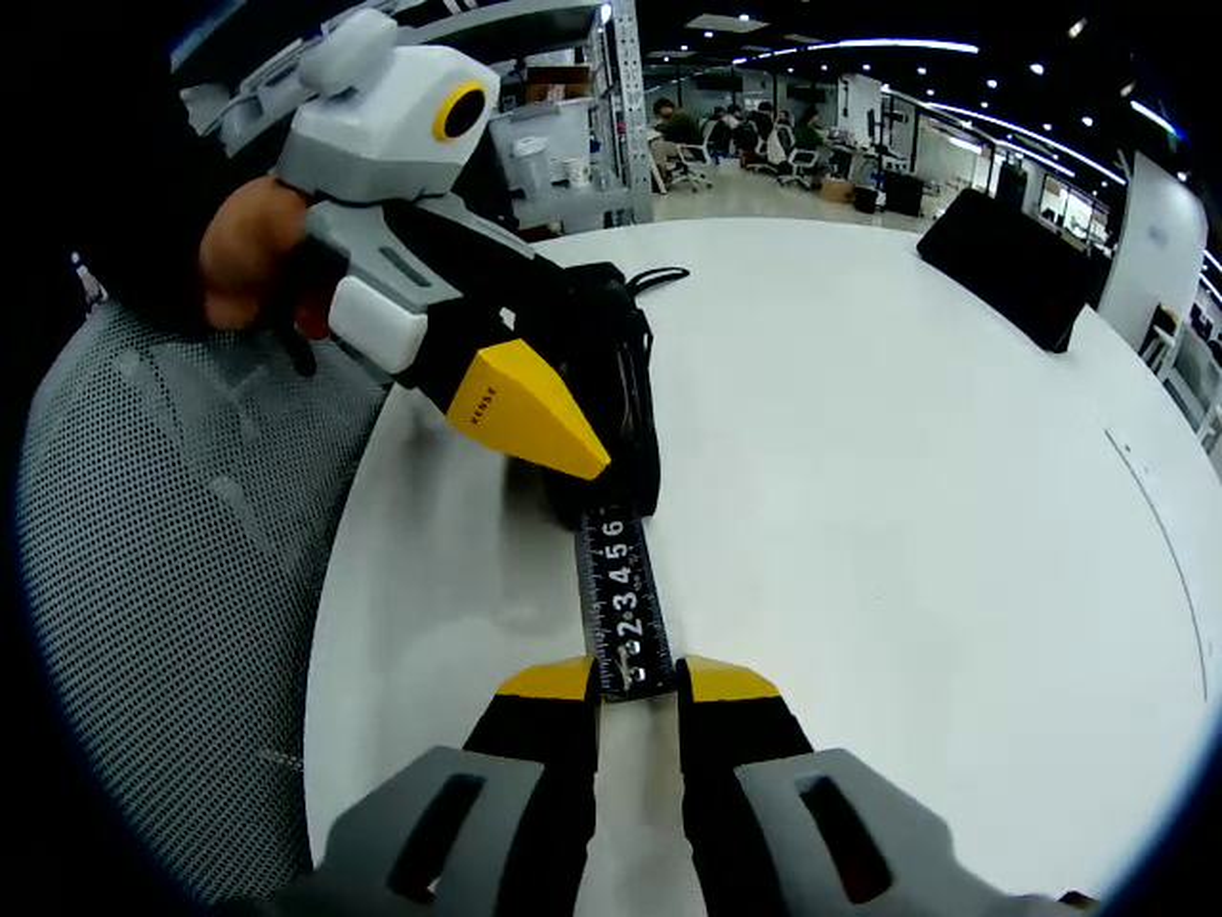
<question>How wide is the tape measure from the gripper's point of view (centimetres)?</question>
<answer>2.3</answer>
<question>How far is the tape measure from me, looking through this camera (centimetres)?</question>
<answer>12.3</answer>
